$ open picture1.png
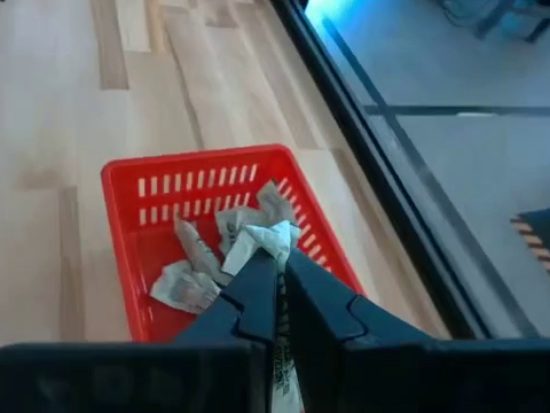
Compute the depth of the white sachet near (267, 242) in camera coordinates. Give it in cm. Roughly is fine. Around 11 centimeters
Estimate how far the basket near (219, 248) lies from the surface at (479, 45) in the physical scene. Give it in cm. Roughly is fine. Around 307 centimeters
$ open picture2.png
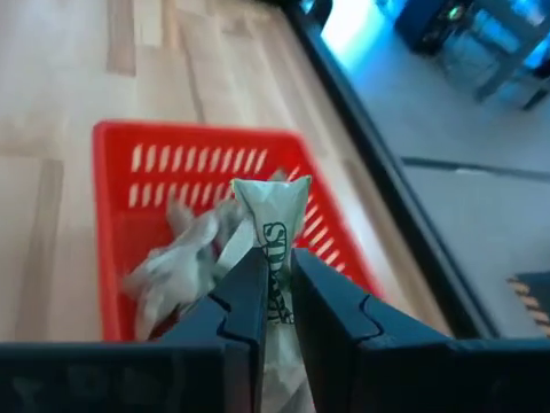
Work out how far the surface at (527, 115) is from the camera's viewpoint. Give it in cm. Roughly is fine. Around 303 centimeters
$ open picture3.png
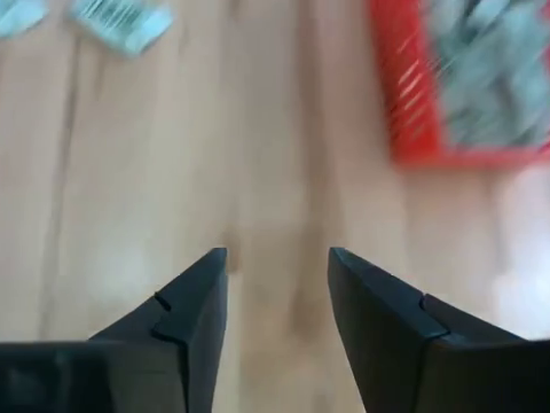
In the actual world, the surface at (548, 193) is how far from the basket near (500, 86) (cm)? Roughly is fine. Around 7 centimeters
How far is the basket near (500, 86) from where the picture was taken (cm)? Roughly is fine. Around 19 centimeters
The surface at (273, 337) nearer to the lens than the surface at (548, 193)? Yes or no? Yes
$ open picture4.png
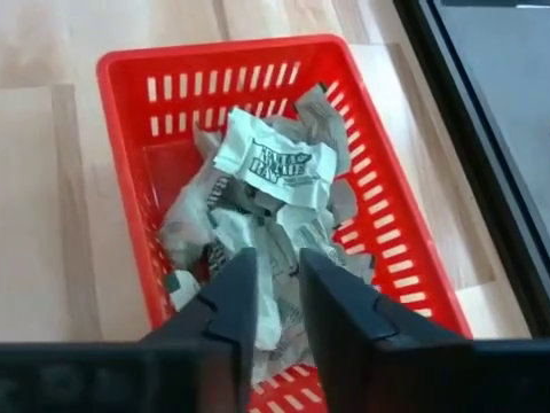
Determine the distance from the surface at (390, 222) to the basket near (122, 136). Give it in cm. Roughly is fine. Around 12 centimeters
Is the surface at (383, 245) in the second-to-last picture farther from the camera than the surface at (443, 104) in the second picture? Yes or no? No
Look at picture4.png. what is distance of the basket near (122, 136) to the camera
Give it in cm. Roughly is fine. Around 13 centimeters
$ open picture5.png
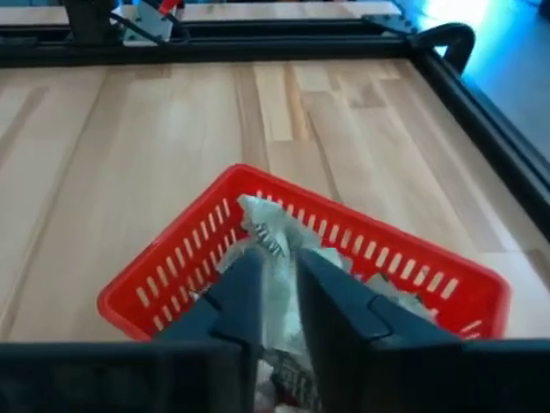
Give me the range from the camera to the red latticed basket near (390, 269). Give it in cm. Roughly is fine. Around 22 centimeters
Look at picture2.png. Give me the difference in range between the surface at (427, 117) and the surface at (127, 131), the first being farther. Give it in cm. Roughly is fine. Around 225 centimeters
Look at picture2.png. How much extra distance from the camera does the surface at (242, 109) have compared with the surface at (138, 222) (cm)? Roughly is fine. Around 11 centimeters
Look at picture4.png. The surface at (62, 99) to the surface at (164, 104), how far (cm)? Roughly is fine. Around 6 centimeters
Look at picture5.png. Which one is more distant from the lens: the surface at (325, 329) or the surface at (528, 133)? The surface at (528, 133)
